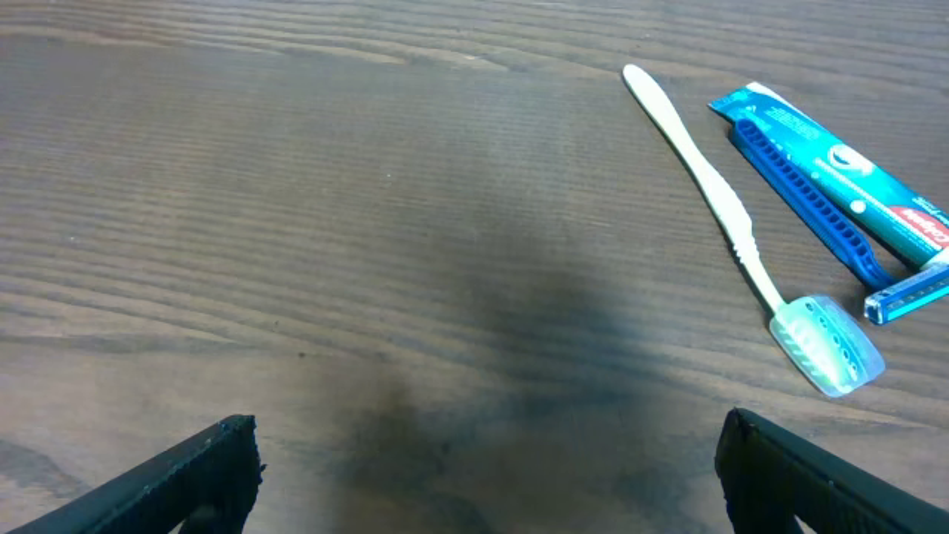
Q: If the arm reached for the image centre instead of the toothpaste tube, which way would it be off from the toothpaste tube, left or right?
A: Left
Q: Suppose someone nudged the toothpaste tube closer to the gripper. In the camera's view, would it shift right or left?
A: Left
